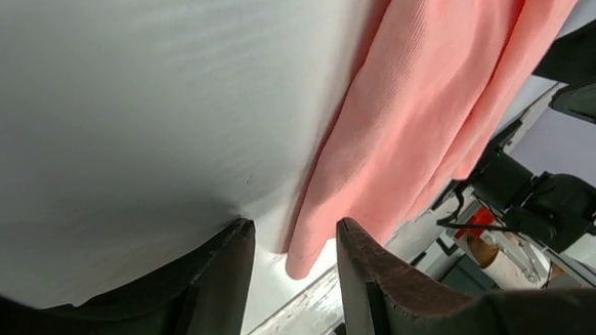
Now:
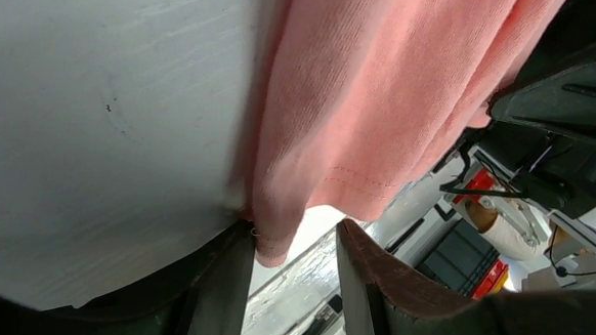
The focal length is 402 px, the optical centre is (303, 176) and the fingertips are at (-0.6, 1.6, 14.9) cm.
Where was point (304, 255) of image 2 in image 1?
[313, 285]
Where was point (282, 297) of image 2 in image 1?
[292, 322]
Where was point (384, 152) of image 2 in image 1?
[386, 200]
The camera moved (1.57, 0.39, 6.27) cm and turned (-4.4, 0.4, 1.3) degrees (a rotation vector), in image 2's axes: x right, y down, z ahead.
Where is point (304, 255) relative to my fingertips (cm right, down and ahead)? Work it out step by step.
In image 1: (313, 285)
Lens distortion: small
Without the rotation = (313, 285) rotated by (4.4, -0.4, -1.3) degrees = (312, 252)
Shift in x = 312 - 304 = 8 px, too small to triangulate
Estimated depth ≈ 27.9 cm
Right of the camera = (x - centre x) · depth / focal length = (304 - 303) · 27.9 / 402 = 0.1 cm
Down from the camera = (y - centre y) · depth / focal length = (255 - 176) · 27.9 / 402 = 5.5 cm
From the fingertips = (right, down, depth) - fingertips = (0.1, 5.5, 27.9) - (-0.6, 1.6, 14.9) = (0.7, 3.9, 13.0) cm
Between the fingers? no
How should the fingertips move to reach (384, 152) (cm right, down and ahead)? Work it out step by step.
In image 1: (386, 200)
Lens distortion: small
Without the rotation = (386, 200) rotated by (4.4, -0.4, -1.3) degrees = (383, 167)
Shift in y = 167 - 152 = 15 px
Pixels from centre = 167 - 176 = -9 px
Depth = (focal length · move down - pixels from centre · move ahead) / shift = (402 · 0.39 - (-9) · 6.27) / 15 = (156.78 - (-56.43)) / 15 = 213.21 / 15 = 14.2 cm
Right of the camera = (x - centre x) · depth / focal length = (384 - 303) · 14.2 / 402 = 2.9 cm
Down from the camera = (y - centre y) · depth / focal length = (152 - 176) · 14.2 / 402 = -0.8 cm
From the fingertips = (right, down, depth) - fingertips = (2.9, -0.8, 14.2) - (-0.6, 1.6, 14.9) = (3.5, -2.4, -0.7) cm
Between the fingers? no
